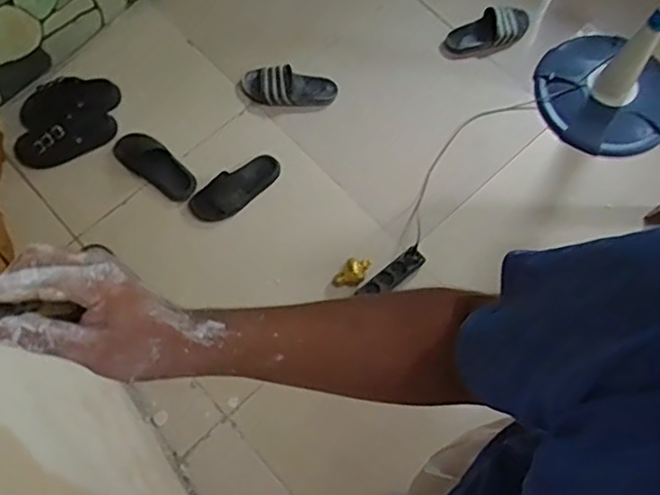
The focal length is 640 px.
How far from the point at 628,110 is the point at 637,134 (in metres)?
0.072

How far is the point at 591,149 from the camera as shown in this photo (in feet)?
5.959

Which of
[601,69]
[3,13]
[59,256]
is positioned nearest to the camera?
[59,256]

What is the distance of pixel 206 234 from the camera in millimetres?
1679

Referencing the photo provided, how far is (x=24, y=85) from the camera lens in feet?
5.783

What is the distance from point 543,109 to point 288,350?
5.074ft

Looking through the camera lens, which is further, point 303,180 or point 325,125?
point 325,125

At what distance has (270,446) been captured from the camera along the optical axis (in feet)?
4.798

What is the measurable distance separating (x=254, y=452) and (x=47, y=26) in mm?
1224

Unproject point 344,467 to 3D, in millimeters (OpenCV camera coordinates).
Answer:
(32, 499, 1457)

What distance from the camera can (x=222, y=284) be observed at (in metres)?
1.686

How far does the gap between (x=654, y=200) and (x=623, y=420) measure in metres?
1.698

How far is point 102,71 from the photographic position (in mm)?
1866

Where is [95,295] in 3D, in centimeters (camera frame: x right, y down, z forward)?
(-14.7, 3.0, 39.7)

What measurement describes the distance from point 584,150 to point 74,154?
1403 mm

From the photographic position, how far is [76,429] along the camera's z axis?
928mm

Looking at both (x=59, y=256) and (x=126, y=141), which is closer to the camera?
(x=59, y=256)

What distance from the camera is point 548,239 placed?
5.658 ft

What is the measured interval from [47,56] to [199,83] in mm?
421

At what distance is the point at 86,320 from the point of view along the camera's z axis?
0.406m

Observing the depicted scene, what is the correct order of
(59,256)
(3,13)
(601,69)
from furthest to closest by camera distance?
(601,69) > (3,13) > (59,256)

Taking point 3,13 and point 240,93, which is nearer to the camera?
point 3,13

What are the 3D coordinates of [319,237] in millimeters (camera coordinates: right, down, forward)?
(-29, -26, 1664)
